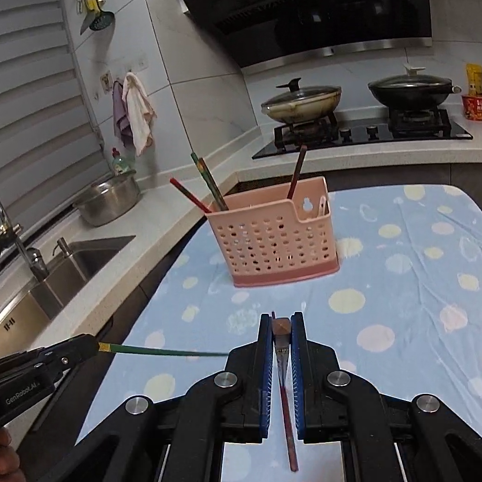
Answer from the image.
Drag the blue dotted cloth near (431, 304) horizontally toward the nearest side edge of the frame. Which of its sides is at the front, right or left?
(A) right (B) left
(A)
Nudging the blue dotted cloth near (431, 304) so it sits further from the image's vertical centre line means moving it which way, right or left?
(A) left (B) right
(B)
